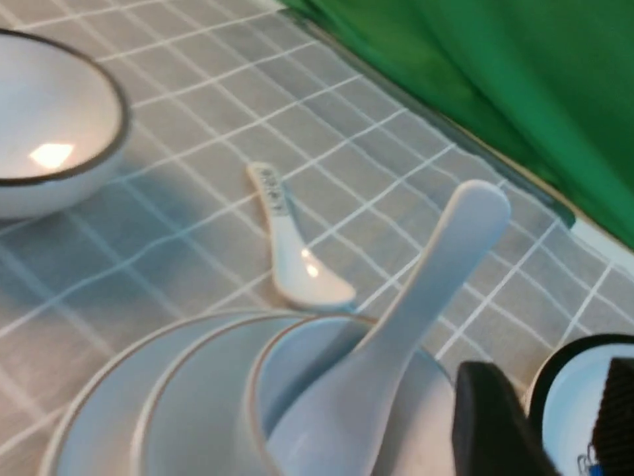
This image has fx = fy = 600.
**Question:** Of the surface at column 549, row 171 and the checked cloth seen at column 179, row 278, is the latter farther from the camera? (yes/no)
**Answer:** no

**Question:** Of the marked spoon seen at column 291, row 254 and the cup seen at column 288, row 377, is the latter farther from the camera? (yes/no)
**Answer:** no

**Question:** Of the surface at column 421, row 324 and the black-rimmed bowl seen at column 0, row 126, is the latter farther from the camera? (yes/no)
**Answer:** yes

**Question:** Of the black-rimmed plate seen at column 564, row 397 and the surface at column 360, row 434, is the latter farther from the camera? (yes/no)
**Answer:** no

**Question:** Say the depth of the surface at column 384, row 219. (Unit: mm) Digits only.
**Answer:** 376

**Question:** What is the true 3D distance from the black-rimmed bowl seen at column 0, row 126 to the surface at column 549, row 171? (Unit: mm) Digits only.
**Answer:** 363

